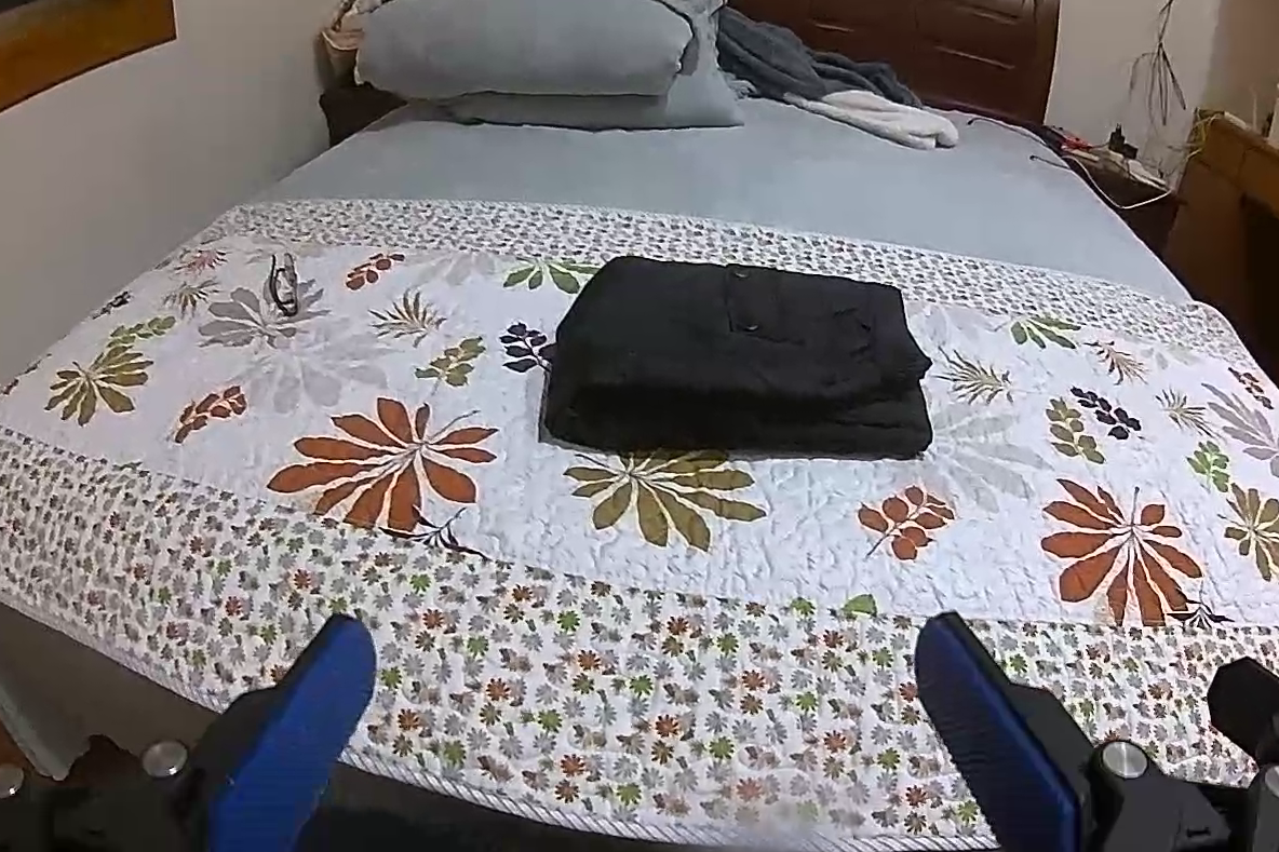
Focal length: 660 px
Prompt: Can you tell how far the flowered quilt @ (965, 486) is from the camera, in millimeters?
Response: 502 mm

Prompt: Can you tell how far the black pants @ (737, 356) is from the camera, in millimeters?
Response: 527 mm

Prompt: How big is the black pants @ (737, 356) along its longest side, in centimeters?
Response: 33.6 cm

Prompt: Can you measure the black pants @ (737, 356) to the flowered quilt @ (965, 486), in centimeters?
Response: 21.9 cm

